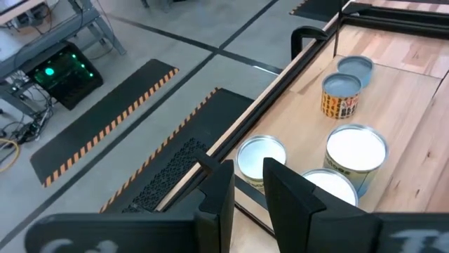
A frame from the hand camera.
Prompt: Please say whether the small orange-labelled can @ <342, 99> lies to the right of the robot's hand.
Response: yes

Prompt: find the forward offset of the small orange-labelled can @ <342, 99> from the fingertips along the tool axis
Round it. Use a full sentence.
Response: The forward distance from the fingertips along the gripper's axis to the small orange-labelled can @ <342, 99> is 29cm.

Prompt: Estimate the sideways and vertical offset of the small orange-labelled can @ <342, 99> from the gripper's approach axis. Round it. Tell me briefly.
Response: It's 19cm to the right and 3cm down.

